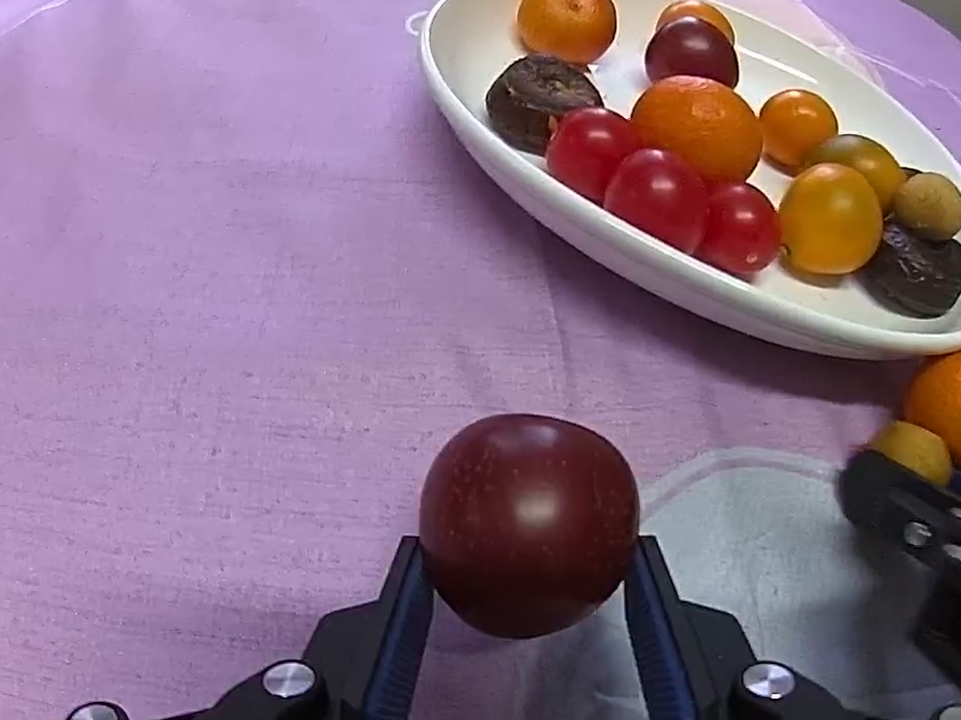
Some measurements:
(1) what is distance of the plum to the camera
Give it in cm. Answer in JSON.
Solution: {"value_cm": 9.9}
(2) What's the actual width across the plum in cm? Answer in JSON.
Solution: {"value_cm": 3.6}
